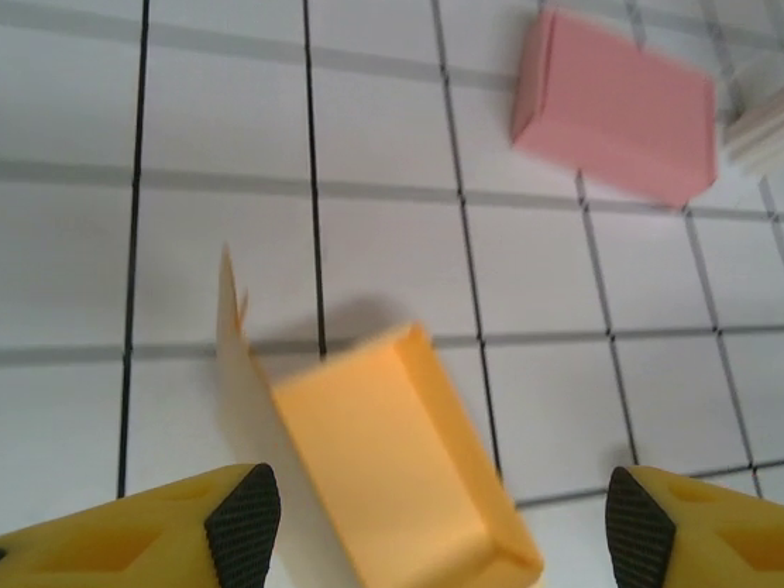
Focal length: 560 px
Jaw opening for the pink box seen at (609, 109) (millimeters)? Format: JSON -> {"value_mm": 108}
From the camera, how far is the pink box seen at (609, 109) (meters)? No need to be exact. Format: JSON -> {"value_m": 0.40}
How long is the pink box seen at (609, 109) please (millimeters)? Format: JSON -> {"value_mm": 158}
